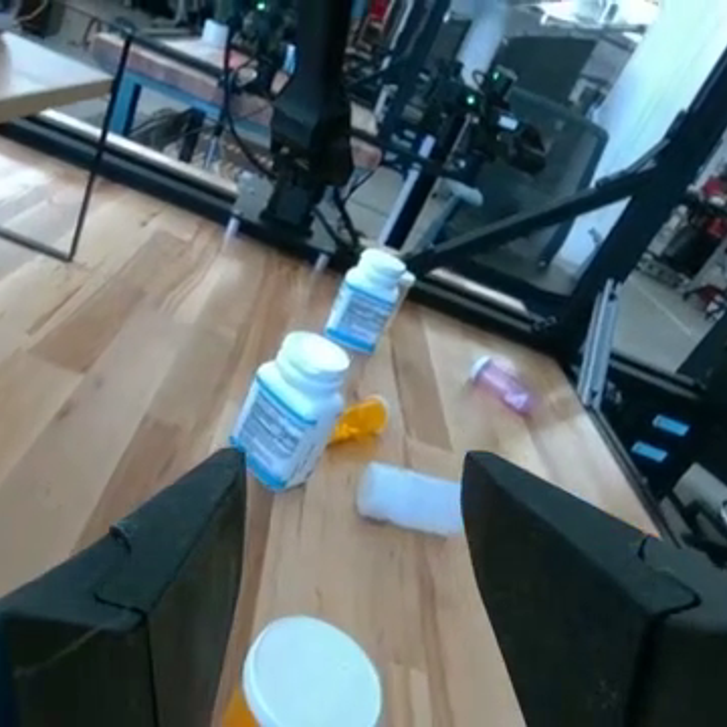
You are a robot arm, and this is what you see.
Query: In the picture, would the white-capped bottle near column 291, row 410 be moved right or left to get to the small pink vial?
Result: right
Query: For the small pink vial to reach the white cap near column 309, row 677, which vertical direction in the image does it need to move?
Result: down
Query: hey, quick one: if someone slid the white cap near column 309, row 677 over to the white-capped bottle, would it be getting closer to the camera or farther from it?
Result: farther
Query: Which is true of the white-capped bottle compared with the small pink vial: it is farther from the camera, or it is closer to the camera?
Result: closer
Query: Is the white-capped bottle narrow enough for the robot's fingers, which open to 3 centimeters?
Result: Nope
